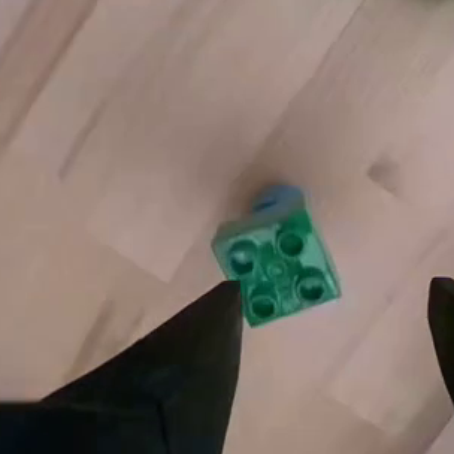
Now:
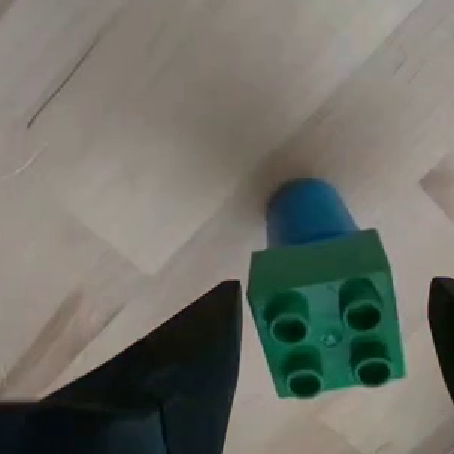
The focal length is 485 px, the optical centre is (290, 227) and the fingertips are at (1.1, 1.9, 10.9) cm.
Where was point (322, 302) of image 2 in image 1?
[264, 241]
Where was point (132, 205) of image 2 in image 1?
[144, 225]
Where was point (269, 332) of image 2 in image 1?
[229, 268]
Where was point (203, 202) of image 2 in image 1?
[199, 211]
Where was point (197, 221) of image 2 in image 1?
[197, 228]
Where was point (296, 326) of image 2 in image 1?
[248, 262]
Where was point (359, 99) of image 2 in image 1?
[306, 115]
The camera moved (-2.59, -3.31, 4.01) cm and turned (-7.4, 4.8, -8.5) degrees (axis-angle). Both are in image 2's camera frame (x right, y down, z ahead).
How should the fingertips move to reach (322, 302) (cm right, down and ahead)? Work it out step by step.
Same point in image 1: (264, 241)
Lens distortion: small
With the camera's turn undone = (264, 241) rotated by (7.4, -4.8, 8.5) degrees = (226, 171)
Disparity in y = 171 - 302 = -131 px
Pixels from centre = 171 - 227 = -56 px
Depth = (focal length * move down - pixels from centre * move ahead) / disparity = (485 * (-3.31) - (-56) * 4.01) / (-131) = (-1605.35 - (-224.56)) / (-131) = -1380.79 / (-131) = 10.5 cm
Right of the camera = (x - centre x) * depth / focal length = (322 - 290) * 10.5 / 485 = 0.7 cm
Down from the camera = (y - centre y) * depth / focal length = (302 - 227) * 10.5 / 485 = 1.6 cm
From the fingertips = (right, down, depth) - fingertips = (0.7, 1.6, 10.5) - (1.1, 1.9, 10.9) = (-0.4, -0.3, -0.4) cm
Would closing now pinch that exact spot? yes
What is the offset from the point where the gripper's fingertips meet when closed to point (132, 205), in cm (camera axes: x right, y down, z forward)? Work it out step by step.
Same point in image 1: (144, 225)
Lens distortion: small
With the camera's turn undone = (144, 225) rotated by (7.4, -4.8, 8.5) degrees = (103, 135)
Disparity in y = 135 - 205 = -70 px
Pixels from centre = 135 - 227 = -92 px
Depth = (focal length * move down - pixels from centre * move ahead) / disparity = (485 * (-3.31) - (-92) * 4.01) / (-70) = (-1605.35 - (-368.92)) / (-70) = -1236.43 / (-70) = 17.7 cm
Right of the camera = (x - centre x) * depth / focal length = (132 - 290) * 17.7 / 485 = -5.8 cm
Down from the camera = (y - centre y) * depth / focal length = (205 - 227) * 17.7 / 485 = -0.8 cm
From the fingertips = (right, down, depth) - fingertips = (-5.8, -0.8, 17.7) - (1.1, 1.9, 10.9) = (-6.9, -2.7, 6.8) cm
Would closing now pinch that exact spot? no
